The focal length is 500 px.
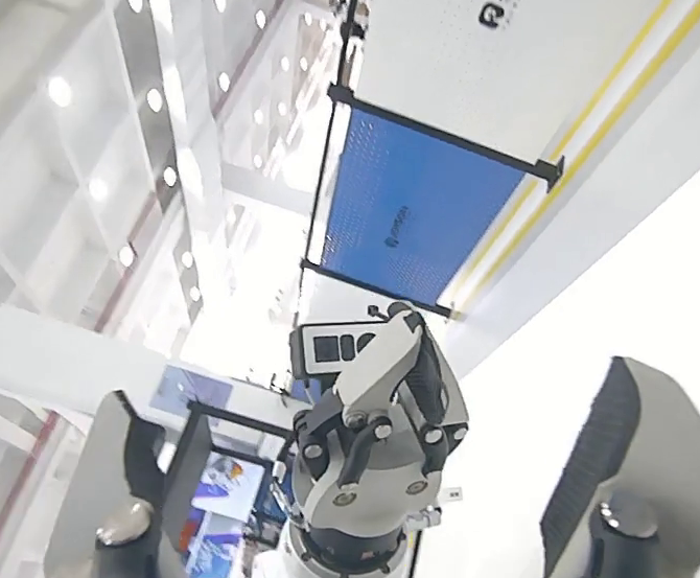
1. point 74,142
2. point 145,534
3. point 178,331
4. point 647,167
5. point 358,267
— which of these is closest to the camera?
point 145,534

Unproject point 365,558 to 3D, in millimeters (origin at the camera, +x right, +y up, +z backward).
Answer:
(6, -149, -264)

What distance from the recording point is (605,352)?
0.429 metres

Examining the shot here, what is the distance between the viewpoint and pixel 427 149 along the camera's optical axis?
2.226 meters

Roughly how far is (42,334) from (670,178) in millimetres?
2797

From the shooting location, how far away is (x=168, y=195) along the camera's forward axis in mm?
4777

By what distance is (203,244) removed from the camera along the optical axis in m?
5.053

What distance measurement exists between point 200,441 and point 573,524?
4.108 ft

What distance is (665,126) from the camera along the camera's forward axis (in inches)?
56.71

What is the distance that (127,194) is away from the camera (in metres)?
4.300

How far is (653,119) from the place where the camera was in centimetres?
150.7

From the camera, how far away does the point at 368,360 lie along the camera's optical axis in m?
0.207

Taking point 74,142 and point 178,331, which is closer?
point 74,142

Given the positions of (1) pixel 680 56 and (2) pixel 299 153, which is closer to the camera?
(1) pixel 680 56

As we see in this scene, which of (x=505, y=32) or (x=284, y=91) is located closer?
(x=505, y=32)

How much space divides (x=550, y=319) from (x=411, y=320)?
419 mm

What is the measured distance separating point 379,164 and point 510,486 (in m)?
1.997

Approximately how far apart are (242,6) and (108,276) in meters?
2.782

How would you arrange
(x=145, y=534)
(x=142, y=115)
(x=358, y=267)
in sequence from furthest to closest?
(x=142, y=115) → (x=358, y=267) → (x=145, y=534)

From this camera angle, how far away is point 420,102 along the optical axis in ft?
6.725

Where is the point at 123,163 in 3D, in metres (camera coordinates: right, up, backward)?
(-1.814, 0.957, -4.218)

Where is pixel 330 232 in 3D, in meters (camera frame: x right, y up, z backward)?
(-0.122, 0.274, -2.806)

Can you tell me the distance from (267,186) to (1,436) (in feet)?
9.635
